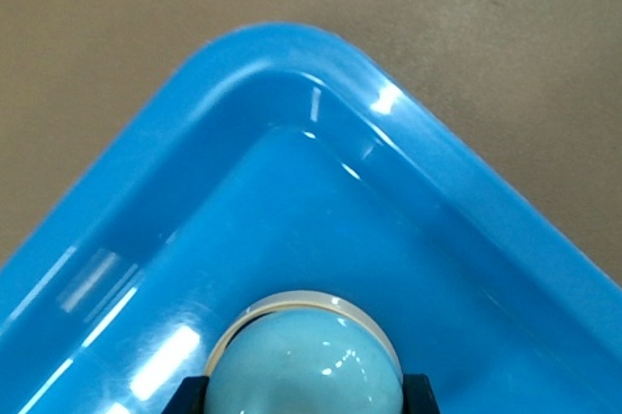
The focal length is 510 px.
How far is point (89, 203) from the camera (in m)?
0.137
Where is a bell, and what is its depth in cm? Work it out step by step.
Location: (297, 401)
Endpoints: (204, 407), (402, 407)
Size in pixels = 402 - 204 = 198 px
Real size: about 5.5 cm
Distance = focal length * real size / size in pixels = 510 * 5.5 / 198 = 14.2 cm
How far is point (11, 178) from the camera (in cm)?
17.6
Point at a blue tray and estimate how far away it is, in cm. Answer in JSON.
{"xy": [269, 43], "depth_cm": 13.8}
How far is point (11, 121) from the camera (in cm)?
17.6
